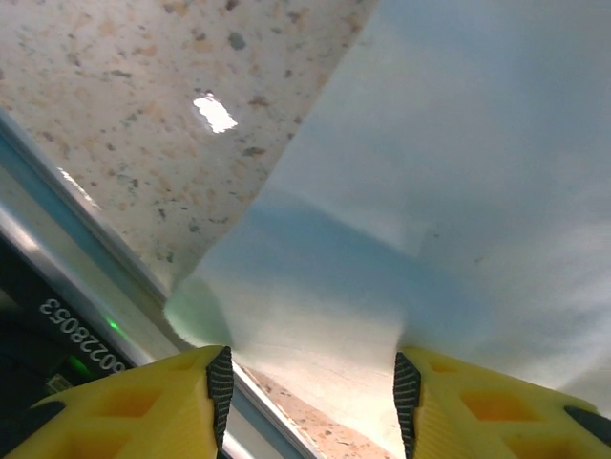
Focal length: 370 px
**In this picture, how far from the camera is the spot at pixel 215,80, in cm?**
8.2 centimeters

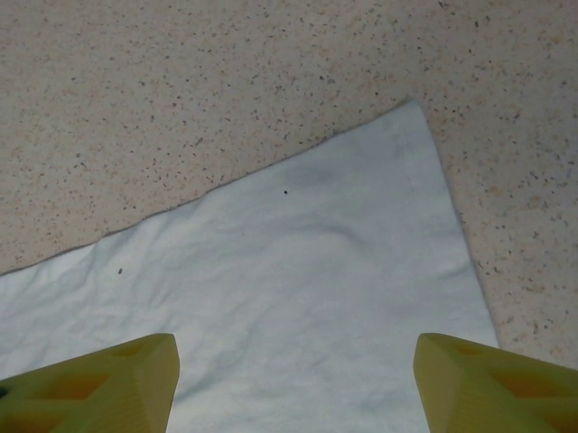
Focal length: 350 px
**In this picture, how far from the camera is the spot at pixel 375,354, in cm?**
20.4 centimeters

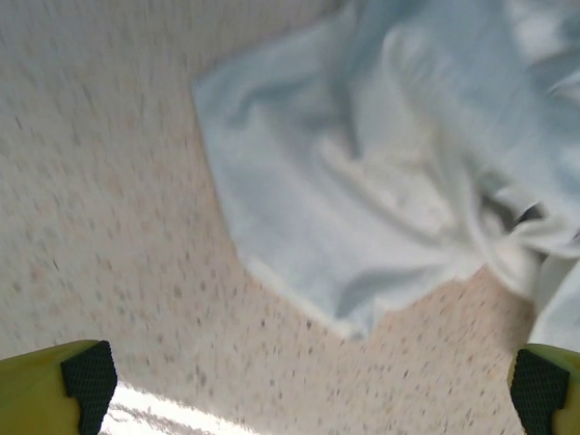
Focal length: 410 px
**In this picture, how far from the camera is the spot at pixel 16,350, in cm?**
21.3 centimeters

